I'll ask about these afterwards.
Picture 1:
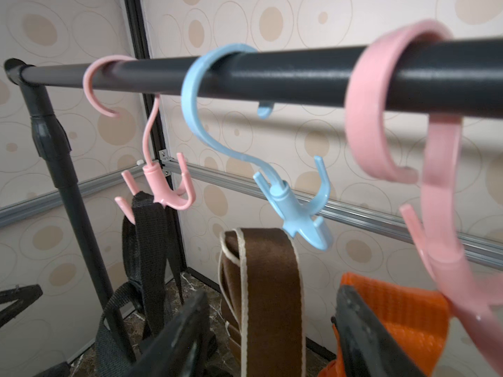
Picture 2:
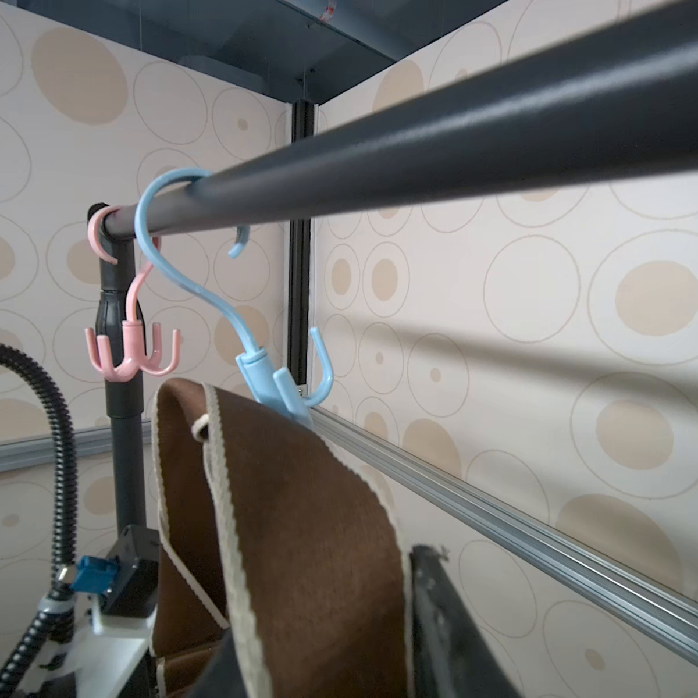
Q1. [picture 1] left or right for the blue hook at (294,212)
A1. To center on the blue hook at (294,212), the arm must translate right.

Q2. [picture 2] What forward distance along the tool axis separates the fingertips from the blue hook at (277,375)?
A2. For the fingertips to be even with the blue hook at (277,375), the arm must advance 5.7 cm.

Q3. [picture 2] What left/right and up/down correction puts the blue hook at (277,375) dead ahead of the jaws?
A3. The sideways and vertical offset from the gripper's axis to the blue hook at (277,375) is 2.7 cm to the left and 1.8 cm up.

